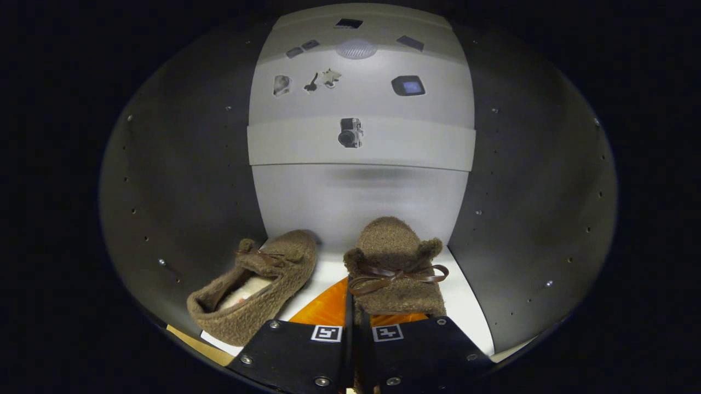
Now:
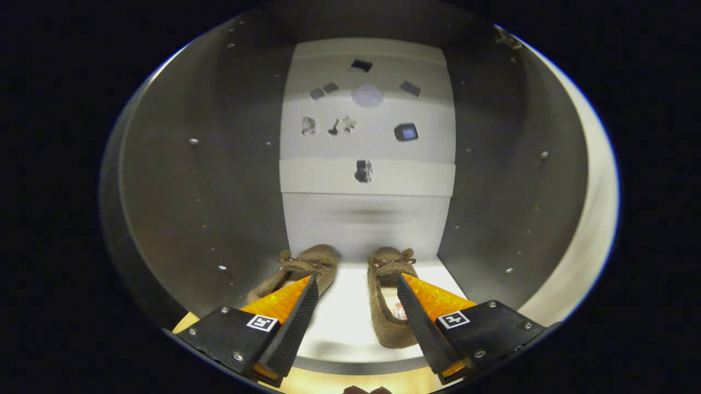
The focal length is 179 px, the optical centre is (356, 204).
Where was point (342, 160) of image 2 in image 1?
[323, 121]
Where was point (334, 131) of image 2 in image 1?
[312, 87]
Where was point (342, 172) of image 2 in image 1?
[323, 136]
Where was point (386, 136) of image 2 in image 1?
[381, 90]
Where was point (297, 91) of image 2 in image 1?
[271, 53]
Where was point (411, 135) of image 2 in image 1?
[415, 89]
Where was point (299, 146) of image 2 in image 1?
[271, 109]
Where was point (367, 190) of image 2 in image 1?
[357, 158]
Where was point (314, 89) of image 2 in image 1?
[291, 48]
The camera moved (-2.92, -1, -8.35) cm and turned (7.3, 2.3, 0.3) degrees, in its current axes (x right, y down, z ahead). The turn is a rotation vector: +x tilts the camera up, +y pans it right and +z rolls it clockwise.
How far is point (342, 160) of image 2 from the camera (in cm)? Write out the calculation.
In image 1: (323, 121)
Lens distortion: too large to triangulate
Depth by eye: about 30.3 cm
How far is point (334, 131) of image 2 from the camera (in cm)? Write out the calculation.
In image 1: (312, 87)
Lens distortion: too large to triangulate
Depth by eye: about 29.4 cm
